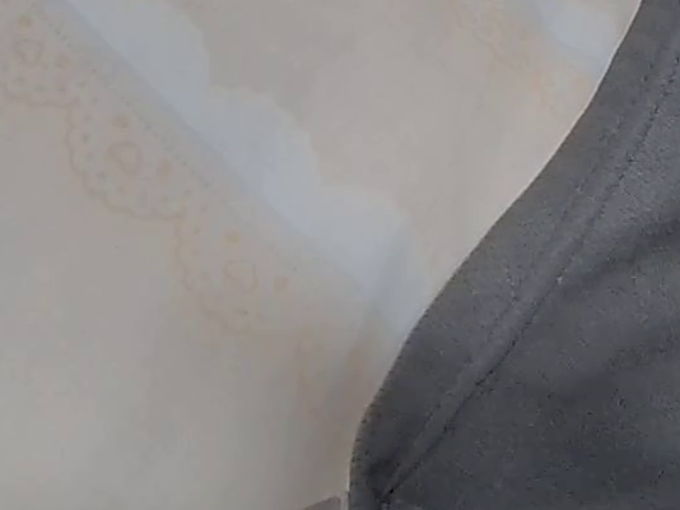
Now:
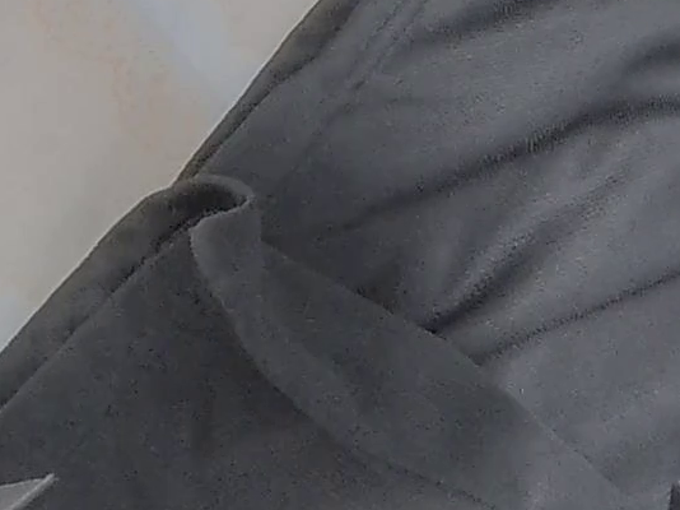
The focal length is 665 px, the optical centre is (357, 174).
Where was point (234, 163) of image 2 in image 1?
moved
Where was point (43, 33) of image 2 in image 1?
[81, 187]
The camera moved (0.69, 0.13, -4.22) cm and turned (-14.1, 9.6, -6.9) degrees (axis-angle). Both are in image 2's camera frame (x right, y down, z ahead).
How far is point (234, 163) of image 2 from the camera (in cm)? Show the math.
Match in image 1: it moved, so can't triangulate
Depth ≈ 15.1 cm
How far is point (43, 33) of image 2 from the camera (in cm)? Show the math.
Match in image 1: (81, 187)
Lens distortion: too large to triangulate
Depth ≈ 14.0 cm
